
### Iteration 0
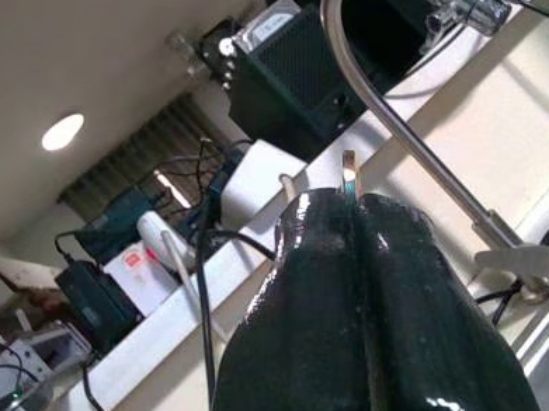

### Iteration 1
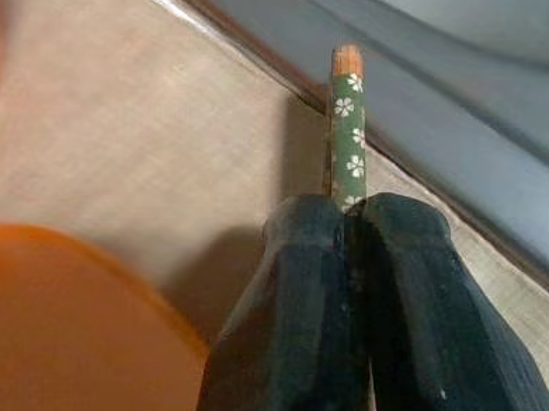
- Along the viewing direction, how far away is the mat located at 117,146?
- approx. 6.4 inches
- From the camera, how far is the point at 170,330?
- approx. 4.9 inches
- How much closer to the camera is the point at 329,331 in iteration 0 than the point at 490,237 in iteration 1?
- 1.9 inches
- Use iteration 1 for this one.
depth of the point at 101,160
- approx. 6.4 inches
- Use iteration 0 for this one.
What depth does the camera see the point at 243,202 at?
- approx. 20.6 inches
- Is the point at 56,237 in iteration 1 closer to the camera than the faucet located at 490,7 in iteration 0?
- yes
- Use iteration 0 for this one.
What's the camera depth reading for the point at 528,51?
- approx. 25.1 inches
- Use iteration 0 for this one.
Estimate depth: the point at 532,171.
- approx. 24.2 inches
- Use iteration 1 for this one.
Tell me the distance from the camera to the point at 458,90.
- approx. 5.0 inches
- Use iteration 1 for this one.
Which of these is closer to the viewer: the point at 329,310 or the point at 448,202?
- the point at 329,310
